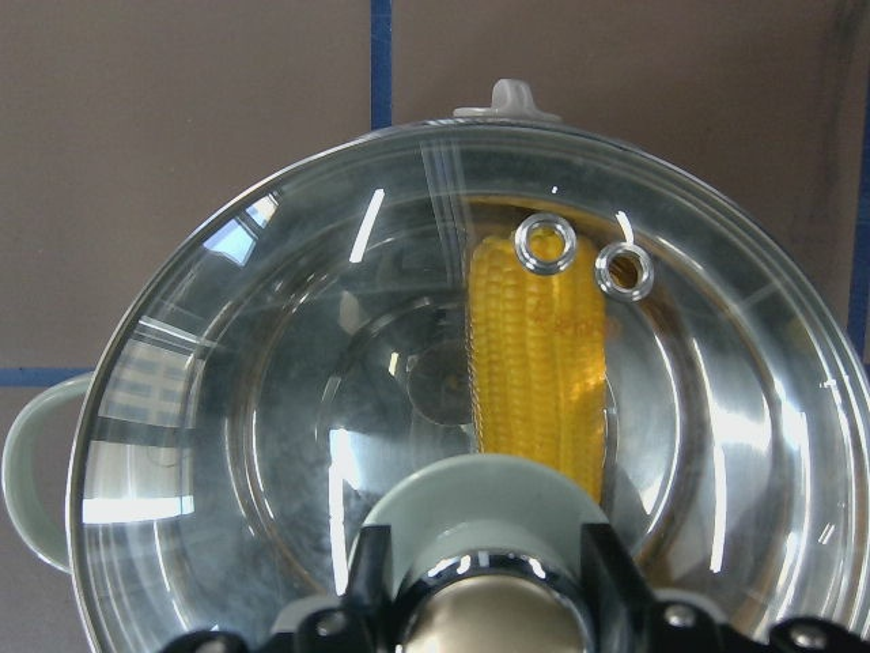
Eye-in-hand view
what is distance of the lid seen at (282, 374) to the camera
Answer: roughly 25.1 centimeters
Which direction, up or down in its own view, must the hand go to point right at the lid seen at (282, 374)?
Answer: up
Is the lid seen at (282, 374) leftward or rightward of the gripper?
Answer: left
